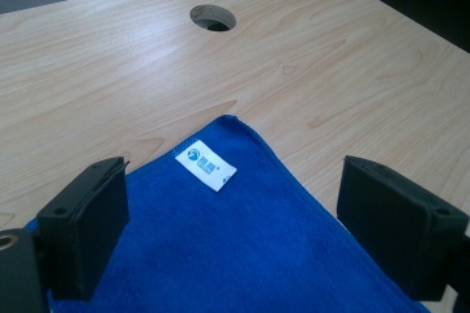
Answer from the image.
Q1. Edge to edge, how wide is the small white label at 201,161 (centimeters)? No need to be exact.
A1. The small white label at 201,161: about 2 centimeters.

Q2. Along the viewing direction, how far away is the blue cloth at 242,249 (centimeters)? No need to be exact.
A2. Approximately 16 centimeters.

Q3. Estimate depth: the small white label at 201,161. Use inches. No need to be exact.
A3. I'd estimate 7 inches.

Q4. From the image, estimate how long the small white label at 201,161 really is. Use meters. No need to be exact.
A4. Roughly 0.03 meters.

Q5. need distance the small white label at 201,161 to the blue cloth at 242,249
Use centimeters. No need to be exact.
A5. Around 6 centimeters, point to point.

